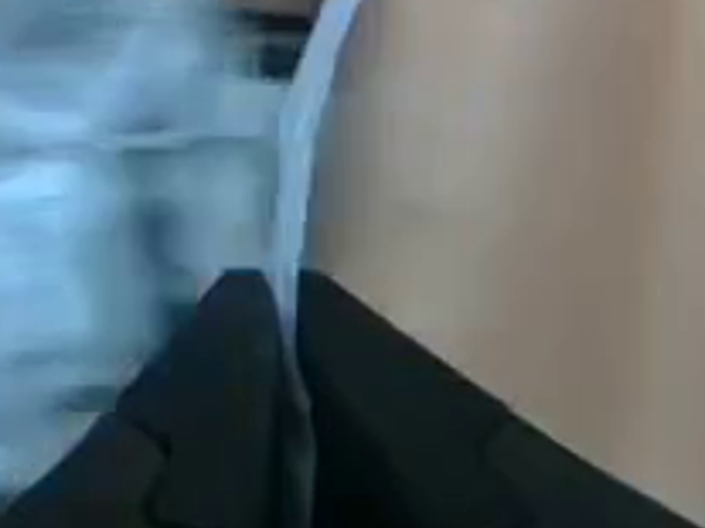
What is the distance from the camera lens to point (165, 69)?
0.808 feet

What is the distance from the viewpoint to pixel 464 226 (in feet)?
0.83

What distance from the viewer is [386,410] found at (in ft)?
0.26

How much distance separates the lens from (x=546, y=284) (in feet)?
0.81

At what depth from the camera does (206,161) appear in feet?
0.78

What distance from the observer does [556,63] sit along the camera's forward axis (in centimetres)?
27.7

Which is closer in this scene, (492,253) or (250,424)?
(250,424)

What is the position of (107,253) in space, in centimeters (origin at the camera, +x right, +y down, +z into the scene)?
(-5.0, -0.2, 22.0)

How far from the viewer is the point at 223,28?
25.8 cm

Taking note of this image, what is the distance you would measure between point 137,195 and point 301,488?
147mm

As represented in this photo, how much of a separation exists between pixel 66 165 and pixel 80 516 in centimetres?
17.2

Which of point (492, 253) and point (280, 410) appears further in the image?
point (492, 253)

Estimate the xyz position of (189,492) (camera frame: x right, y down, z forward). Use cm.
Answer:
(-1.0, 1.3, 6.5)

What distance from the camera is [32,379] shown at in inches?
8.31

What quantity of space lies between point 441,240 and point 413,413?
176mm

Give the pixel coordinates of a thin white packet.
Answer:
(301, 165)

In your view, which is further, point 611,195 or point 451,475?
point 611,195

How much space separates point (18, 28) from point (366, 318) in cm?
18.6
